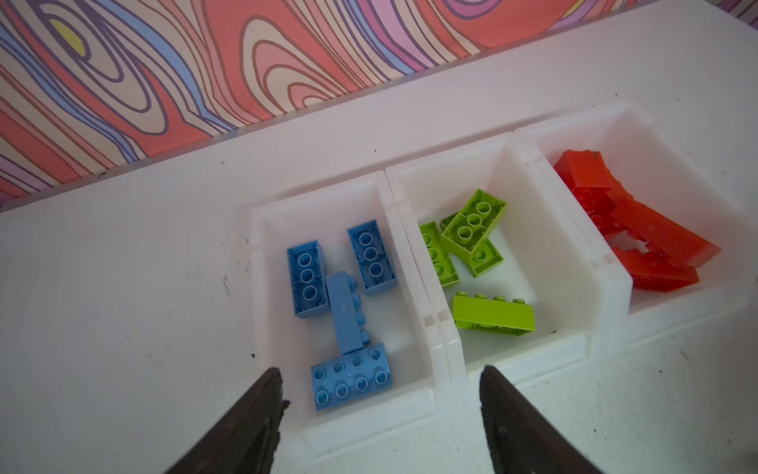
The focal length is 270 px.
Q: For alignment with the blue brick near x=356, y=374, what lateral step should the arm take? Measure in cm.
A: left 1.9 cm
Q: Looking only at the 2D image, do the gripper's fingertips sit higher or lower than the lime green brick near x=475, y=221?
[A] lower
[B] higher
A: [A]
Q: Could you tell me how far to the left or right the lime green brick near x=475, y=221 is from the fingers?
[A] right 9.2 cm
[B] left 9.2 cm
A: [A]
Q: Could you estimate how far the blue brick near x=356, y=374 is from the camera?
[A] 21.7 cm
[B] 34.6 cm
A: [A]
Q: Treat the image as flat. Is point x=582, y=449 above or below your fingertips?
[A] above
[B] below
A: [B]
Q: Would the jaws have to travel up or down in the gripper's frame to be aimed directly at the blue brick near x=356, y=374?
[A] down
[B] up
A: [A]
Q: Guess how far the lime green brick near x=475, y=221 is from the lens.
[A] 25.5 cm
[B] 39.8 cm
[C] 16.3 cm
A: [A]
